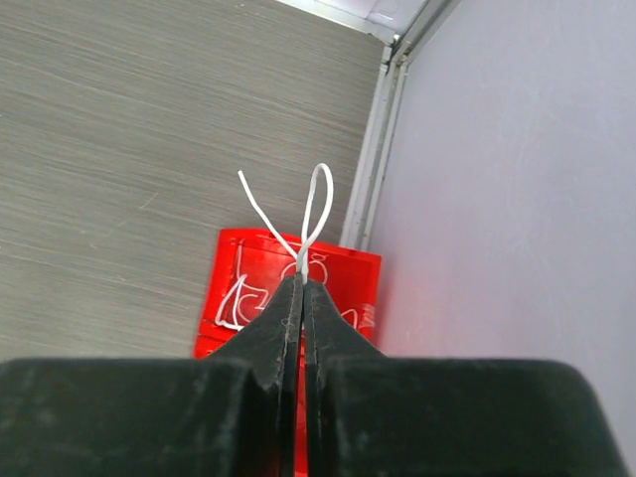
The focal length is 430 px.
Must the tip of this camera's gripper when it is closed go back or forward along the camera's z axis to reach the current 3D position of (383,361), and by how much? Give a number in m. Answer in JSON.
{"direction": "back", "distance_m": 0.115}

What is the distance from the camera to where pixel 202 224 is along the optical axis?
51.9cm

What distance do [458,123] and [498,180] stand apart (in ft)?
0.370

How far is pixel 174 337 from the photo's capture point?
491 mm

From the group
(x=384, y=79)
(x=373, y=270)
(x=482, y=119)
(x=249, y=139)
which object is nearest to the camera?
(x=482, y=119)

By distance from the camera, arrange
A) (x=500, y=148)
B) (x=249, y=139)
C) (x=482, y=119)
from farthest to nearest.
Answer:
1. (x=249, y=139)
2. (x=482, y=119)
3. (x=500, y=148)

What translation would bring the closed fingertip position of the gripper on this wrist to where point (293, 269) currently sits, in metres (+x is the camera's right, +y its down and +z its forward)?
(-0.021, 0.017, 0.325)

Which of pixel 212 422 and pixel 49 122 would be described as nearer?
pixel 212 422

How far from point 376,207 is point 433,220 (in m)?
0.166

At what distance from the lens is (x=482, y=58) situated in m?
0.414

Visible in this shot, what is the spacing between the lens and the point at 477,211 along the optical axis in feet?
1.151

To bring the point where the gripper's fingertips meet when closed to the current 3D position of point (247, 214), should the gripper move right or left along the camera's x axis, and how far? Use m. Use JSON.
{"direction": "left", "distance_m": 0.082}

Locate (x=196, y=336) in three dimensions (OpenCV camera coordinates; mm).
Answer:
(-142, 114, 497)

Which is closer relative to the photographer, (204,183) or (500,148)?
(500,148)

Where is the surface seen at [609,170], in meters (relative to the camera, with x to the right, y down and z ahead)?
(0.160, -0.037, 0.236)

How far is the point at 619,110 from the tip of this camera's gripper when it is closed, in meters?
0.214

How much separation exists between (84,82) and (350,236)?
1.233ft

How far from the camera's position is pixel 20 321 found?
0.457 meters

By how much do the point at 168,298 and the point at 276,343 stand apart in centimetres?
44.4

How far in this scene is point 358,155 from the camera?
1.911ft

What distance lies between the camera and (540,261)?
0.269 m

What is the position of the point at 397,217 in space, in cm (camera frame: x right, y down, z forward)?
(9.4, -2.5, 51.5)

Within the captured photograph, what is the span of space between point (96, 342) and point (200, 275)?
0.437 feet

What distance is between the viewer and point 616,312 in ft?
0.686

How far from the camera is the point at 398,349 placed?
0.419 m

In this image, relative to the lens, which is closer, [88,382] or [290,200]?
[88,382]

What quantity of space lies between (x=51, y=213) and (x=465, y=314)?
0.451 m
